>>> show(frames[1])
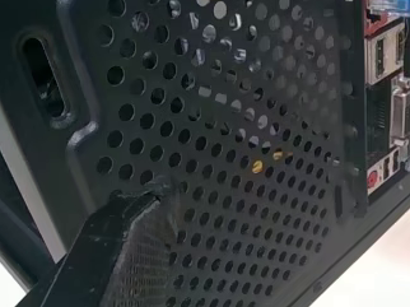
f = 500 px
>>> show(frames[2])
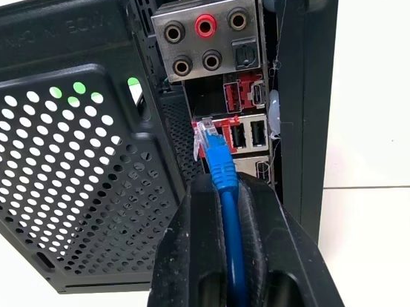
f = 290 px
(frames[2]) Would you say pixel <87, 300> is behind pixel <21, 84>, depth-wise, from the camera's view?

Yes.

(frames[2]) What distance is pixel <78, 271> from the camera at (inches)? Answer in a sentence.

Pixel <78, 271> lies at roughly 7.6 inches from the camera.

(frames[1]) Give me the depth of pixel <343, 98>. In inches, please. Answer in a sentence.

From the lens, pixel <343, 98> is about 7.5 inches away.

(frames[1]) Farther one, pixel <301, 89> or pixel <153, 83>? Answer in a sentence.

Of the two, pixel <301, 89> and pixel <153, 83>, the farther is pixel <301, 89>.

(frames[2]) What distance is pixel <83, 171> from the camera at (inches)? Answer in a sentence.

By my estimate, pixel <83, 171> is 5.5 inches from the camera.

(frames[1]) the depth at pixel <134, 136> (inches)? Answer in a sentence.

In camera coordinates, pixel <134, 136> has a depth of 5.4 inches.

